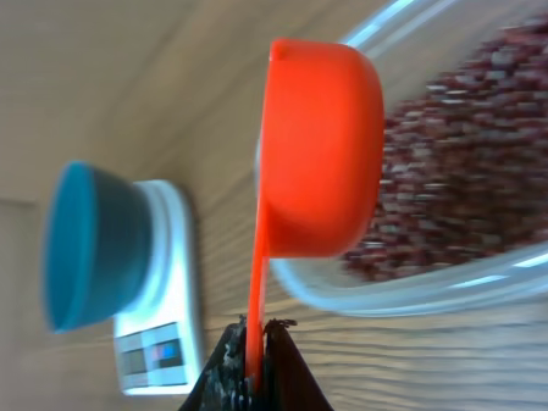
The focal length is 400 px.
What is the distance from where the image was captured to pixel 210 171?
0.393 meters

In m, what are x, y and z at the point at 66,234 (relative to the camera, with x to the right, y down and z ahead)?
(-0.240, 0.034, 0.452)

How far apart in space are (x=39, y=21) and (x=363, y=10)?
0.420 meters

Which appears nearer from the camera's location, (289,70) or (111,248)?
(289,70)

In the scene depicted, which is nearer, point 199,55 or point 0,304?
point 199,55

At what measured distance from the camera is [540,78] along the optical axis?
154mm

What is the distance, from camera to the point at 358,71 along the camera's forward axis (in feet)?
0.330

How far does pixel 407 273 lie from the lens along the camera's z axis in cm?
18.5

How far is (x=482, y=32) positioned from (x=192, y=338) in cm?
31.2

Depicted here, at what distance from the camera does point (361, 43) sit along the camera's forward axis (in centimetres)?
26.8

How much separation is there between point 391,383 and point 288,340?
16.8cm

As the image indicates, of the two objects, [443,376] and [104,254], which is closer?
[443,376]

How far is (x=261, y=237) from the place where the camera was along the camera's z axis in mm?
94

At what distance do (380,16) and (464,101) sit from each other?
113mm

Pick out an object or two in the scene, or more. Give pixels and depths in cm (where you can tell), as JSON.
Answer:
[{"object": "bowl", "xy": [88, 244]}, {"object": "orange scoop", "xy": [321, 148], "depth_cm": 9.4}]

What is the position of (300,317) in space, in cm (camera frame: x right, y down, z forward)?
(1.8, 7.8, 27.7)

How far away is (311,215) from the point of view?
3.77 inches

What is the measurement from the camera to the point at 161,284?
0.376 metres
